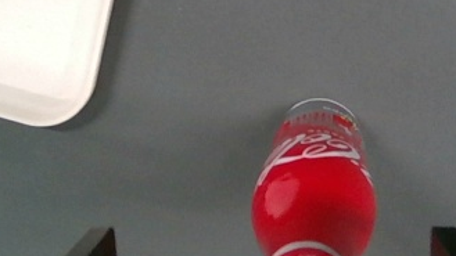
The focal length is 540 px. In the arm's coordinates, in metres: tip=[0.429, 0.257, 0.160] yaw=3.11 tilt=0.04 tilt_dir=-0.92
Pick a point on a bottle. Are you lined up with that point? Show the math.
Bottle: pixel (315, 195)
Going straight down, the gripper lands at: (282, 171)
Gap right in the picture ≈ 0.013 m
Gap up in the picture ≈ -0.005 m
Picture right, in the arm's axes = (cos(yaw), sin(yaw)) = (cos(3.11), sin(3.11)) = (-1.000, 0.032)
Picture up, in the arm's axes = (-sin(yaw), cos(yaw)) = (-0.032, -1.000)
Move = gap right * picture right + gap up * picture up = 0.013 * (-1.000, 0.032) + (-0.005) * (-0.032, -1.000) = (-0.013, 0.005) m
Target = tip + move = (0.429, 0.257) + (-0.013, 0.005) = (0.416, 0.262) m
Distance to move = sqrt((-0.013)^2 + 0.005^2) = 0.014 m
Lined up (within 0.02 m)? 0.014 < 0.02, so yes
